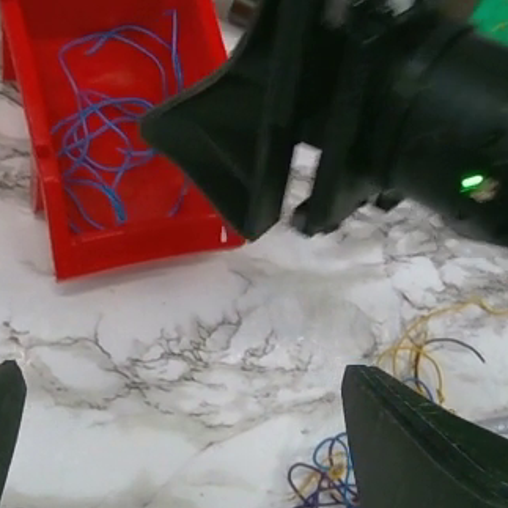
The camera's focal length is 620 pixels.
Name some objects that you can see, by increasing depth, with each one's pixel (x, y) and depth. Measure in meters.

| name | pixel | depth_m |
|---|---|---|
| blue cable | [98, 114] | 0.400 |
| yellow cable | [335, 466] | 0.406 |

